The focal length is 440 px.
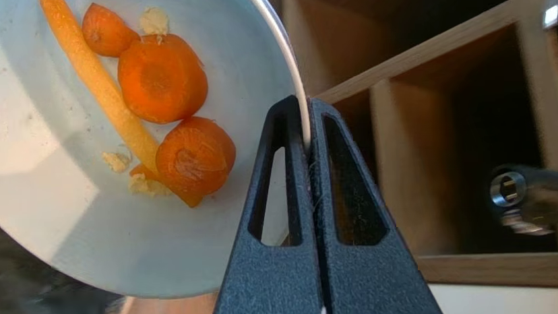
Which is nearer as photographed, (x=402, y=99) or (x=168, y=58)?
(x=168, y=58)

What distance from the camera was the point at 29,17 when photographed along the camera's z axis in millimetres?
153

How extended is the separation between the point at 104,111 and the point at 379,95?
0.303 metres

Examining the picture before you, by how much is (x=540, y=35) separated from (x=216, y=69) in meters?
0.246

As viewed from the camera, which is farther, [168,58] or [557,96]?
[557,96]

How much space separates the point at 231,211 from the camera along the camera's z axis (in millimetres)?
175

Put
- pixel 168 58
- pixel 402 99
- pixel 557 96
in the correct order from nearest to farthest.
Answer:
pixel 168 58 → pixel 557 96 → pixel 402 99

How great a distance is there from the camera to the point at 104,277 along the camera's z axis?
15.6 cm

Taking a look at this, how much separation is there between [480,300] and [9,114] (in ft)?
1.021

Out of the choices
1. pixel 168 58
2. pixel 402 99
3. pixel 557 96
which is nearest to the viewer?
pixel 168 58

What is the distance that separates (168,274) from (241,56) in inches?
3.30

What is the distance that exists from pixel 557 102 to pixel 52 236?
0.985ft

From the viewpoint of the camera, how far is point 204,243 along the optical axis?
6.64 inches

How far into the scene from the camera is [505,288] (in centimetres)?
30.2

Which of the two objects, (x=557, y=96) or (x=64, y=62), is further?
(x=557, y=96)

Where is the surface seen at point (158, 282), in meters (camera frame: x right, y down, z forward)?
(-0.043, 0.045, 0.159)

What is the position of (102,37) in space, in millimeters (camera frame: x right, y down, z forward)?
(-65, -44, 157)

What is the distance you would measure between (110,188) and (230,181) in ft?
0.167

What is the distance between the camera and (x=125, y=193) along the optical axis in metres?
0.183

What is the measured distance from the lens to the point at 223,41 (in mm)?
155

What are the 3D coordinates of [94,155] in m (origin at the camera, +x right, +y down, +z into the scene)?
(-0.078, -0.001, 0.182)

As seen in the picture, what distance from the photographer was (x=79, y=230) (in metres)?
0.166

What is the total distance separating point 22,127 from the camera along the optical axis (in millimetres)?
163
